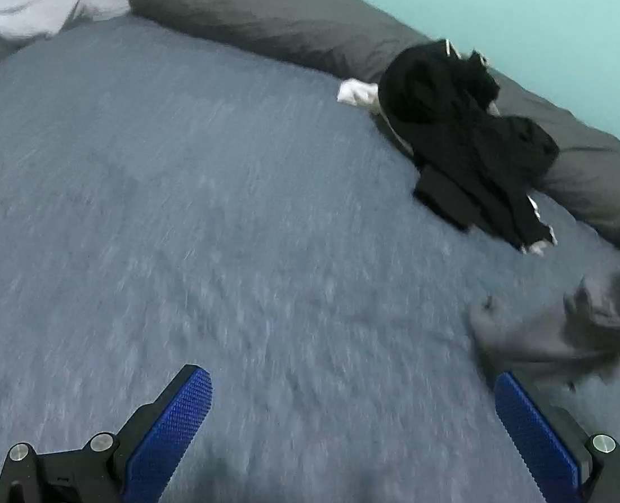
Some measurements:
depth from camera for the spot at pixel (245, 421)
In millimeters, please.
235 mm

depth from camera for the blue-grey bedspread at pixel (181, 219)
In millimeters, please.
341 mm

depth from camera for the spot at pixel (195, 9)
In millimeters, please.
641 mm

depth from camera for the spot at pixel (275, 104)
In millimeters, please.
576 mm

depth from camera for the spot at pixel (375, 95)
In millimeters, please.
676 mm

depth from camera for the spot at pixel (327, 223)
In millimeters, please.
412 mm

Farther one, the spot at pixel (533, 160) or the spot at pixel (116, 264)?
The spot at pixel (533, 160)

Can you estimate how far the spot at pixel (245, 421) is from the blue-grey bedspread at pixel (181, 219)? In millimeters, please.
208 mm

